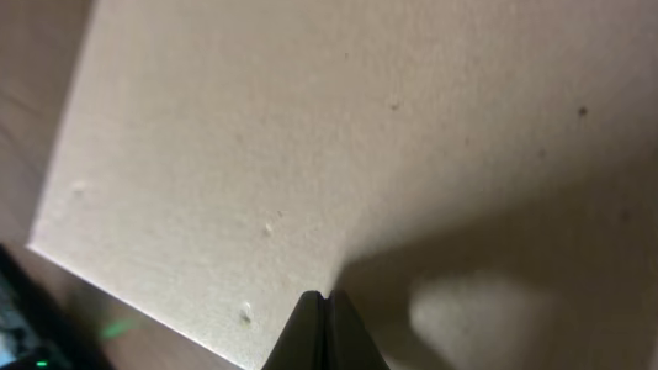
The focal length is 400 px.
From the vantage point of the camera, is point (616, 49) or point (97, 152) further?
point (97, 152)

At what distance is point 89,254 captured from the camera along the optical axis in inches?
5.49

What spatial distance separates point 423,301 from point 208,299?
64 mm

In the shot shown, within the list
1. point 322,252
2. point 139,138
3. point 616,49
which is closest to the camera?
point 616,49

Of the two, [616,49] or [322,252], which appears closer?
[616,49]

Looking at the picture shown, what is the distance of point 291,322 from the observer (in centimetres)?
7.8

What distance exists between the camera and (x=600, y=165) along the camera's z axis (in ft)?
0.28

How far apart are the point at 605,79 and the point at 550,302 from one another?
0.05 meters

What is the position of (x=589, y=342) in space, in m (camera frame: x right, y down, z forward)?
(0.059, 0.035, 0.091)

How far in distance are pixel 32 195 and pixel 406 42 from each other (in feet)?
1.57

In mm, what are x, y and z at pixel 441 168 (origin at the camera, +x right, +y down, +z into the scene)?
(28, -4, 99)

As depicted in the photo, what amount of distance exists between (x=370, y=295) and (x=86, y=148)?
0.11 meters

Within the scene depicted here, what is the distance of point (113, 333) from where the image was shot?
0.38 metres

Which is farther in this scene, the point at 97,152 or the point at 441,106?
the point at 97,152

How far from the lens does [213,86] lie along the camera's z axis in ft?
0.40

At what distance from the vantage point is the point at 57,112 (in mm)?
382

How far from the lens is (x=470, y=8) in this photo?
0.09 meters

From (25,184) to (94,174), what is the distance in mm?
392

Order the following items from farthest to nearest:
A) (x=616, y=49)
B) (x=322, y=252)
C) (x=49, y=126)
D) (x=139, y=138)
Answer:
(x=49, y=126)
(x=139, y=138)
(x=322, y=252)
(x=616, y=49)

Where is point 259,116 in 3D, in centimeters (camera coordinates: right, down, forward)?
(-2.0, -2.0, 11.5)

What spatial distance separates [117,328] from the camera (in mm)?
378

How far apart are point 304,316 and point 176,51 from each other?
9.3 cm

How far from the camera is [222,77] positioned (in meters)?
0.12
